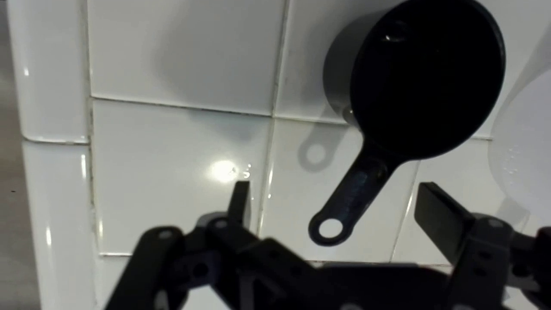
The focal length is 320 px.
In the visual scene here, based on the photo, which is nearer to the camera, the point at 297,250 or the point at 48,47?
the point at 48,47

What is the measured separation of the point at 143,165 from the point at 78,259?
84mm

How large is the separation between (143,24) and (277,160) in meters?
0.114

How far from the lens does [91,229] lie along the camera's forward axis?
0.696ft

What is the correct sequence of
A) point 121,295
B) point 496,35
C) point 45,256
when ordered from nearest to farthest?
point 121,295, point 496,35, point 45,256

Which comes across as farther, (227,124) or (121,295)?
(227,124)

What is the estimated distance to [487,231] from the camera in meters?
0.111

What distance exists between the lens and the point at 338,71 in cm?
16.5

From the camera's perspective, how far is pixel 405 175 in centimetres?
23.2

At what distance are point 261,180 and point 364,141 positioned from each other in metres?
0.086

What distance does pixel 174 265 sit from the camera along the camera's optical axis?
0.318 feet

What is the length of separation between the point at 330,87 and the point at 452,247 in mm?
102

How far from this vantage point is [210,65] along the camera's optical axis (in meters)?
0.189

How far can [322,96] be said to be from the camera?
8.06 inches

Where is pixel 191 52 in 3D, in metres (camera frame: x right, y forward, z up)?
(-0.050, 0.185, 0.061)

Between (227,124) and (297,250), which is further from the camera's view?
(297,250)

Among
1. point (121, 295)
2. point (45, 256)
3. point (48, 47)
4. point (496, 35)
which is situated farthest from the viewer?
point (45, 256)

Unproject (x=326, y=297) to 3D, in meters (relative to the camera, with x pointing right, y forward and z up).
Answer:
(0.011, 0.073, -0.033)

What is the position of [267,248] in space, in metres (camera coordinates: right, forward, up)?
(-0.003, 0.095, -0.028)

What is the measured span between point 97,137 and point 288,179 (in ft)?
0.409

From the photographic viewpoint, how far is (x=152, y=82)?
188mm

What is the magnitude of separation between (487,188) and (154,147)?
0.812 feet

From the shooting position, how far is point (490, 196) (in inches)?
9.78
